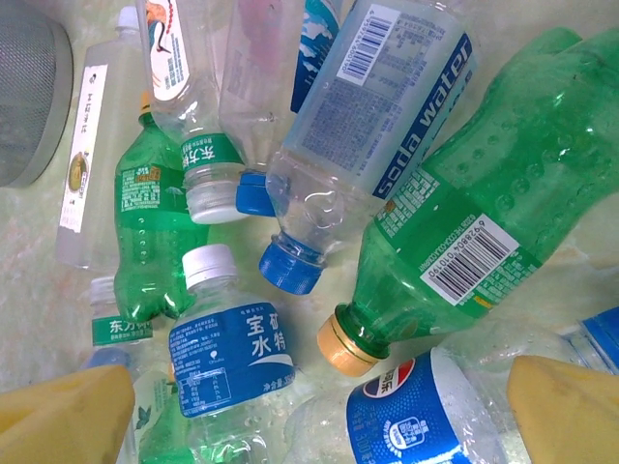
Prompt: If the robot picked up the white cap at column 205, row 263, would it need to carry it left or right to reach the green bottle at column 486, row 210?
[a] left
[b] right
Response: [b] right

Prompt: Which direction, right or left, would a robot push the white barcode label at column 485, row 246 to get it to the white cap at column 205, row 263?
[a] left
[b] right
Response: [a] left

Prompt: If the gripper picked up the white barcode label, would it bring it closer to the camera or farther from the camera to place it at the white cap at column 205, row 263?
[a] closer
[b] farther
Response: [b] farther

